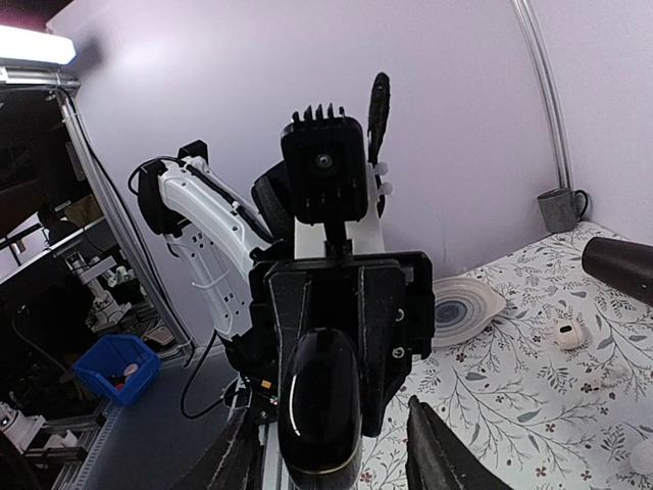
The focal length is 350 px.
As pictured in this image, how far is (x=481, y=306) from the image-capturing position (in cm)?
57.2

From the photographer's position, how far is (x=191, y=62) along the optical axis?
60.4cm

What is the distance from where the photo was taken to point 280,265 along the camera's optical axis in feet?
0.610

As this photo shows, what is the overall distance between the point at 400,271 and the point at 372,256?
28 mm

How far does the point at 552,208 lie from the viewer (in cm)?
68.4

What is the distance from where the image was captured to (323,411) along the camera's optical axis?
0.278ft

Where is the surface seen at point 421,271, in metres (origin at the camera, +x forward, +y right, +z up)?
(0.184, 0.051, -0.015)

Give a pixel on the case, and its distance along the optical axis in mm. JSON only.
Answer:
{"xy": [321, 409], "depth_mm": 85}

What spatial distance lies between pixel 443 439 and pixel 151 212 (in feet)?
1.464

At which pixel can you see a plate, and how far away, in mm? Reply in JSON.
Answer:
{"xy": [464, 311], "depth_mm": 585}

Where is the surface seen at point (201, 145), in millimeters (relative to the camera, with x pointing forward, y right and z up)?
(420, -164, 127)

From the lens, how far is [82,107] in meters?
0.613

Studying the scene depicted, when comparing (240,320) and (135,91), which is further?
(135,91)

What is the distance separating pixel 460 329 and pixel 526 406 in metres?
0.194

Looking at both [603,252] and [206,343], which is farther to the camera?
[206,343]

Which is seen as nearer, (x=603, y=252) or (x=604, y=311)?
(x=604, y=311)

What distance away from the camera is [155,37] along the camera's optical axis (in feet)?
1.894

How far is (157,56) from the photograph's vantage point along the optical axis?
1.946 ft

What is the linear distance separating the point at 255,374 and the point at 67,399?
1.596 m
